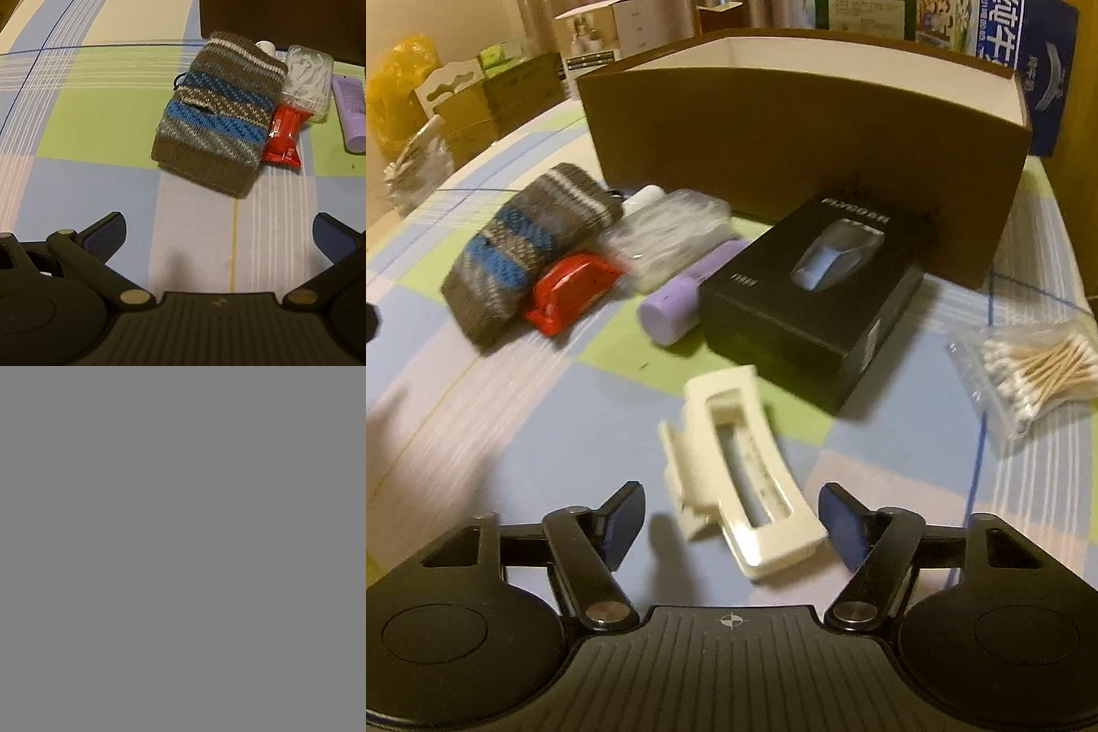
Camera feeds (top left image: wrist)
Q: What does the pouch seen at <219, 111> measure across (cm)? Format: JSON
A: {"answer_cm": 9.0}
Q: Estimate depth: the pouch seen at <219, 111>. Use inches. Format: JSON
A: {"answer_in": 9.7}
